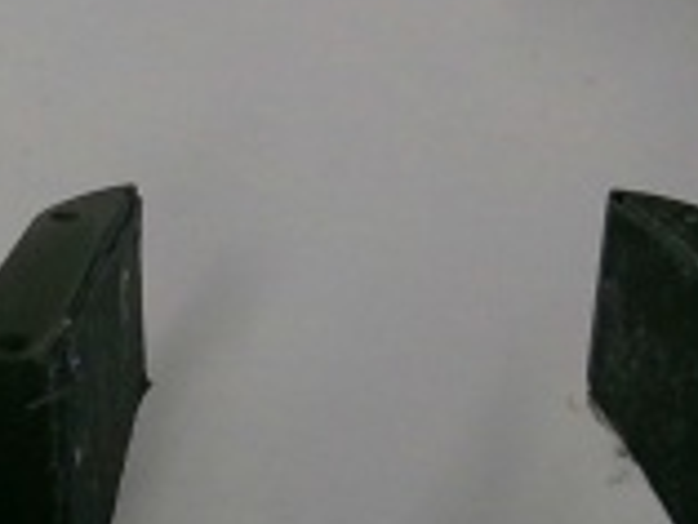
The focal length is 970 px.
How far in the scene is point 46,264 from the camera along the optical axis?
8.7cm

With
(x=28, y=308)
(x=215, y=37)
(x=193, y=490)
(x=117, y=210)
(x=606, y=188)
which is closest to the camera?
(x=28, y=308)

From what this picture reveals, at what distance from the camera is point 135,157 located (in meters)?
0.161

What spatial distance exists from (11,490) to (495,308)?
119 millimetres

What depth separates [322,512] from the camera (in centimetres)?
15.2

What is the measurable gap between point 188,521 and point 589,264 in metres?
0.093

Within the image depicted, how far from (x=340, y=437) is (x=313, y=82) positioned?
6.7 centimetres

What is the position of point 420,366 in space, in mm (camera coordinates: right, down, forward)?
(12, 18, 168)

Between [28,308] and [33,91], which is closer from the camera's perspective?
[28,308]

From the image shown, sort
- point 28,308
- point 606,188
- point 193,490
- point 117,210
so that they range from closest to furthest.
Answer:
point 28,308
point 117,210
point 193,490
point 606,188

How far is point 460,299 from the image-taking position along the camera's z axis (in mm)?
177

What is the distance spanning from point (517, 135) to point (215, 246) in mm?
70

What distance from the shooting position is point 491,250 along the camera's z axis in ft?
0.601

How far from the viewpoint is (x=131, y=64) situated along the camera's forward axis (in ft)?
0.549

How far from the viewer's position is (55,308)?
78 millimetres

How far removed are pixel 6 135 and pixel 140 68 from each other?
0.027 meters

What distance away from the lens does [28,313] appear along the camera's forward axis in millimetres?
78

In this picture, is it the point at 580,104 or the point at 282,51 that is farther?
the point at 580,104

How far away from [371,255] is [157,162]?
0.134 feet

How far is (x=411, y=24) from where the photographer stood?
0.643 feet

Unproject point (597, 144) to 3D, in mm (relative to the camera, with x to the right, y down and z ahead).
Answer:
(51, -24, 204)

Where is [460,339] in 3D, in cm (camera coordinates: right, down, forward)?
(1.9, 1.4, 17.4)

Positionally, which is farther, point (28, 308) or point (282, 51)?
point (282, 51)
